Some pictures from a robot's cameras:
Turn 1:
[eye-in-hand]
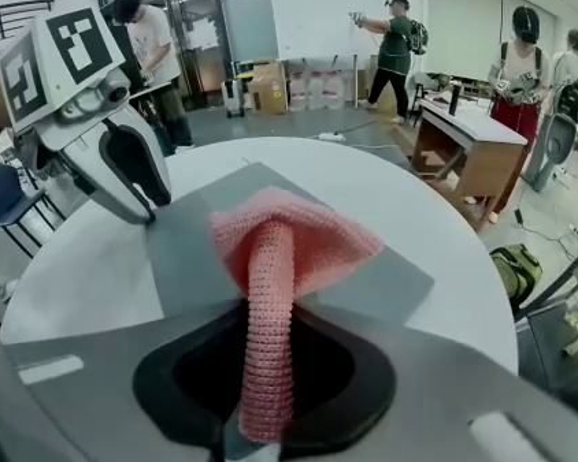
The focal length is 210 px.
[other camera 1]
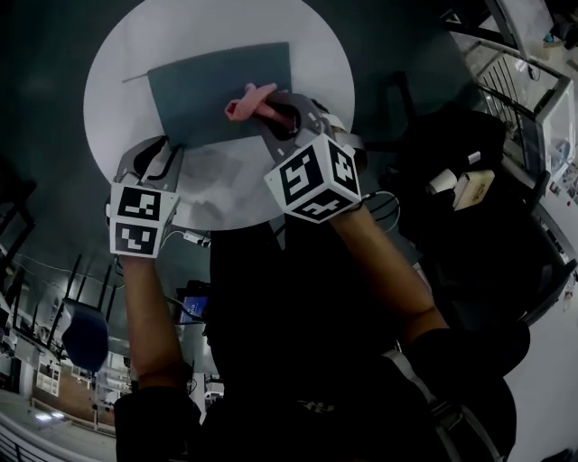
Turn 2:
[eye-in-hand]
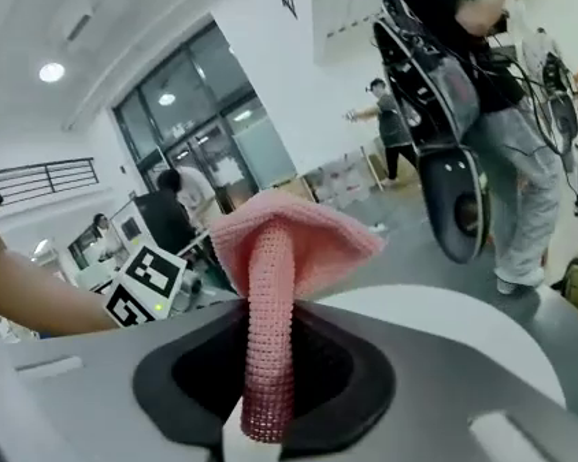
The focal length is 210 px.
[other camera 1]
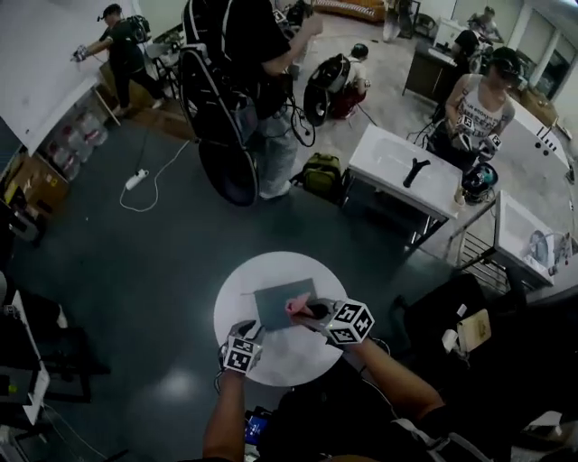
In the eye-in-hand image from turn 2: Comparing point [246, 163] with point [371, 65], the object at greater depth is point [246, 163].
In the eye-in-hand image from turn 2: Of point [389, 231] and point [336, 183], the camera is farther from point [336, 183].
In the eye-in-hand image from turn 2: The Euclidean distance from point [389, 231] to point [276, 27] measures 154.0 inches.
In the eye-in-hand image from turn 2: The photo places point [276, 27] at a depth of 104.8 inches.
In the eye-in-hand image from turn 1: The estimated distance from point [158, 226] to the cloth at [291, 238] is 6.3 inches.
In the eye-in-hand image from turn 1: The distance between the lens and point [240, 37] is 99.8 inches.
